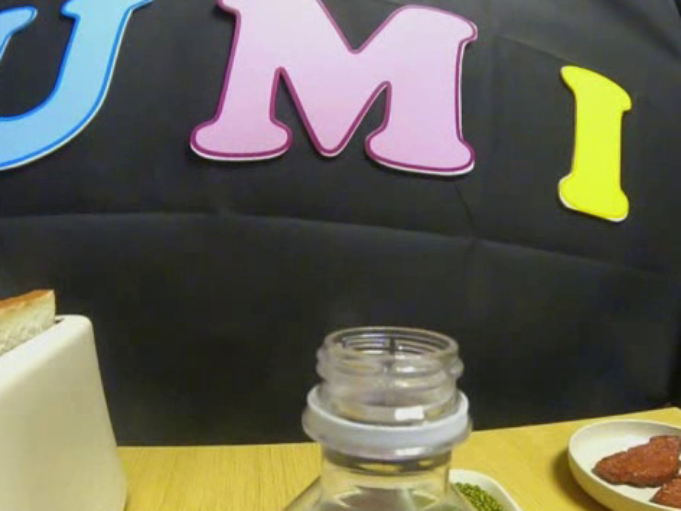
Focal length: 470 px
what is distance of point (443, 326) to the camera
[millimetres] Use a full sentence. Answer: Point (443, 326) sits 558 millimetres from the camera.
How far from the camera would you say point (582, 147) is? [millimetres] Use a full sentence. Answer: From the viewpoint of this photo, point (582, 147) is 644 millimetres away.
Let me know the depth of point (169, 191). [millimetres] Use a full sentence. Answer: The z-distance from the camera to point (169, 191) is 474 millimetres.
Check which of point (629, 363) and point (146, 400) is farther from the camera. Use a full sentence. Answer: Out of point (629, 363) and point (146, 400), the one further from the camera is point (629, 363).
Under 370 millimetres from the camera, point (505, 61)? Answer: No
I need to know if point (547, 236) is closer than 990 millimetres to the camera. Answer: Yes
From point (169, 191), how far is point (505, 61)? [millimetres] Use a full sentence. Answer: A straight line from point (169, 191) to point (505, 61) would be 488 millimetres long.
